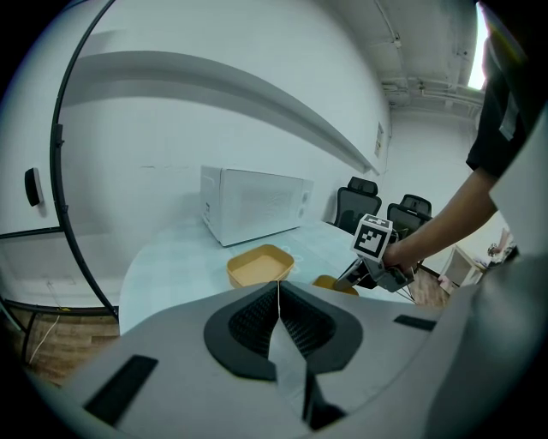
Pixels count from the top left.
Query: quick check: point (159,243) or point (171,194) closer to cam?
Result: Point (159,243)
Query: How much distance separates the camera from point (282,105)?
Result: Around 70.0 cm
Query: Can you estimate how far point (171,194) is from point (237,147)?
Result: Around 44.5 cm
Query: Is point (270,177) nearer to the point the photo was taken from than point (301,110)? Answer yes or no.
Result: Yes
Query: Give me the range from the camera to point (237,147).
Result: Around 67.9 cm
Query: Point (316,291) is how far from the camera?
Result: Around 8.3 cm
